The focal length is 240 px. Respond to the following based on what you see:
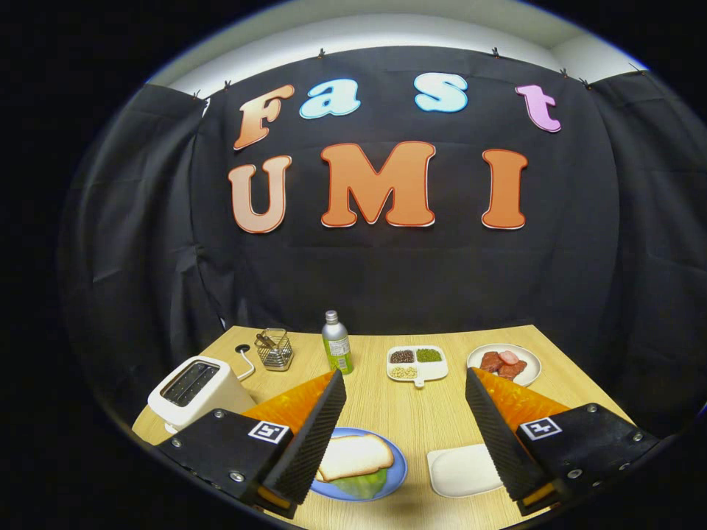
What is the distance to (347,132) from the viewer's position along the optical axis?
0.695 m

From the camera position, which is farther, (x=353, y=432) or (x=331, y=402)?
(x=353, y=432)

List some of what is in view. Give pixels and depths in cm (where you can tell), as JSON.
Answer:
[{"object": "small wire basket", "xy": [275, 349]}, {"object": "blue plate", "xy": [393, 475]}, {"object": "white divided dish", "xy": [417, 364], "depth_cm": 56.3}, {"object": "green-labelled bottle", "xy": [336, 343], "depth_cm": 53.7}, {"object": "cream toaster", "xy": [197, 390]}, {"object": "white tray", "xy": [462, 470]}]

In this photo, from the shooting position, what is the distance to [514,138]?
56.3 cm

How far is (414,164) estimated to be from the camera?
2.184 ft

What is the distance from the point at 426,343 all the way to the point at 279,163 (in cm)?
86.7

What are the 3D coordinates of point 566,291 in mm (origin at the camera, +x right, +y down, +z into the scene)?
(783, 110, 635)

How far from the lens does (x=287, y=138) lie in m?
0.758

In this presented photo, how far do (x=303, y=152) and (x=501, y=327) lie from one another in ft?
3.369

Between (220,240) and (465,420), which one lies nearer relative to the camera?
(465,420)

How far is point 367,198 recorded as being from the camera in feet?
2.402

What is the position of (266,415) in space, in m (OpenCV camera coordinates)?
(-0.046, 0.079, 0.087)

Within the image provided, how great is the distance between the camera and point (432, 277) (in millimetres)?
756

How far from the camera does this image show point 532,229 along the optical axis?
0.629 meters

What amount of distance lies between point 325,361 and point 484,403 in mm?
612

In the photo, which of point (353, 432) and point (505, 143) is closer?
point (353, 432)

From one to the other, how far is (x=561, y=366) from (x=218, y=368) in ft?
2.736

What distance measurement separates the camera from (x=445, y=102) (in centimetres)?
58.6
